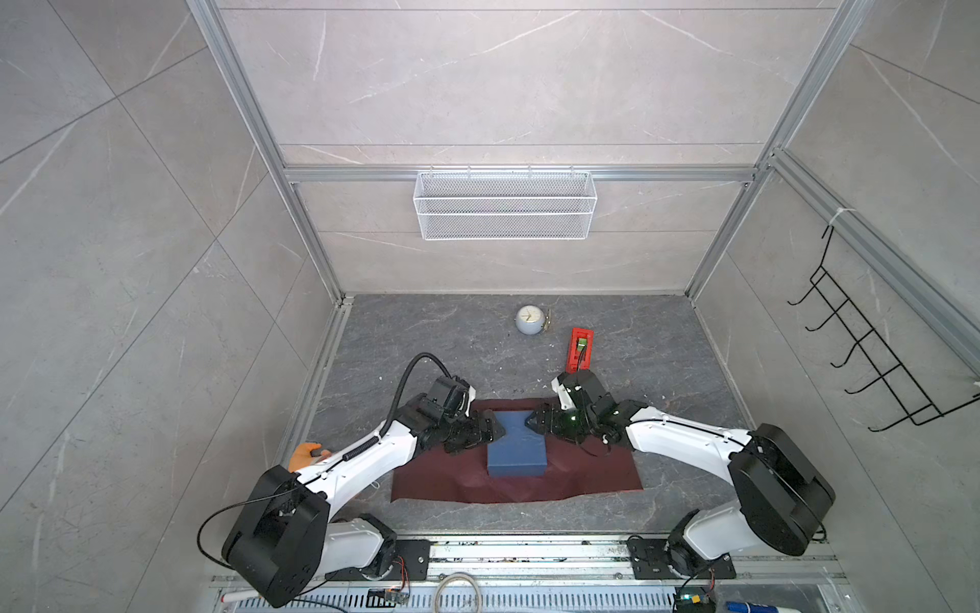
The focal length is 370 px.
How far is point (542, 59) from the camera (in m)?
0.755
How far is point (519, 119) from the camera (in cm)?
84.1
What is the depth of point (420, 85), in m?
0.788
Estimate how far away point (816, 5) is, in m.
0.700
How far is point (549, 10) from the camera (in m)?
0.696
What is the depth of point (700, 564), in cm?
64.4
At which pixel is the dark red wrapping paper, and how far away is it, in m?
(538, 406), 0.799 m
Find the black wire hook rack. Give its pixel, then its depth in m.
(917, 407), 0.598 m
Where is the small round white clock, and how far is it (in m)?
(530, 319), 1.110 m
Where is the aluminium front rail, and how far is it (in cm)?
(508, 574), 74.2 cm
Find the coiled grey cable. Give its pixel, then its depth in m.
(443, 578), 0.726 m
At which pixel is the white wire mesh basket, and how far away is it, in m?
(442, 211), 0.952 m
